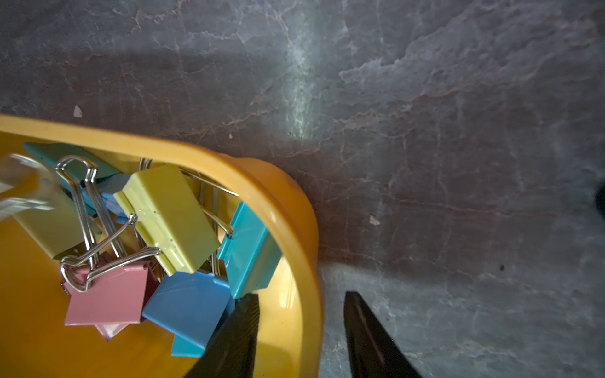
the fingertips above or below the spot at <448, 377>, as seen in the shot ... above
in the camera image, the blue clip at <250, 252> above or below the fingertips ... above
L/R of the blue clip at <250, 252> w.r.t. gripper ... left
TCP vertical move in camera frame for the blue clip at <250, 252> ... up
